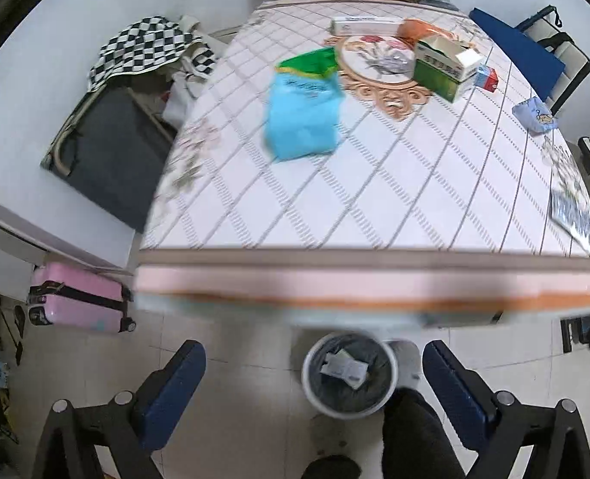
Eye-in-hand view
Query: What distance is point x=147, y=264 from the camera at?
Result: approx. 0.361 metres
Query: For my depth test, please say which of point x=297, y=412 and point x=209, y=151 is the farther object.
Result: point x=297, y=412
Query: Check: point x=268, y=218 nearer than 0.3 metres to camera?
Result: no
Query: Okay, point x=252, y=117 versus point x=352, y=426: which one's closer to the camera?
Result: point x=252, y=117
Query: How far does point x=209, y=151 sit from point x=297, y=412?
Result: approx. 0.930 metres
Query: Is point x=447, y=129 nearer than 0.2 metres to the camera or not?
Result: no
